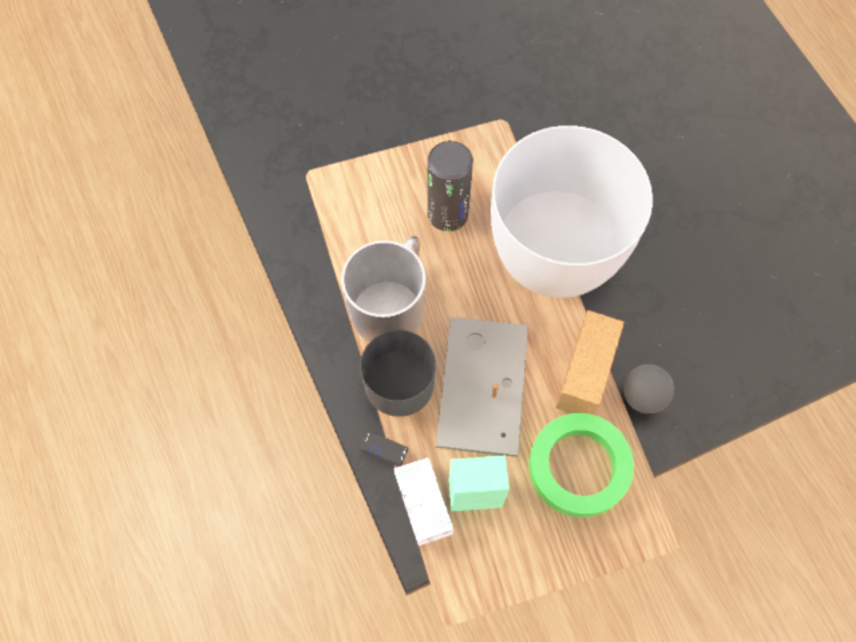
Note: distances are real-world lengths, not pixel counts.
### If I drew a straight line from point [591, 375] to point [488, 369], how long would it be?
126 mm

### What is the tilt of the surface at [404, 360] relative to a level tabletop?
0°

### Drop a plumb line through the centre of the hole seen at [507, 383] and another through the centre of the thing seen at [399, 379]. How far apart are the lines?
127 mm

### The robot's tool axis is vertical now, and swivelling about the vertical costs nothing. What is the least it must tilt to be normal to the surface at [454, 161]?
0°

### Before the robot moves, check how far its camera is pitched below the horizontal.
68°

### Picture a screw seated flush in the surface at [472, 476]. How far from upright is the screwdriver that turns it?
0°

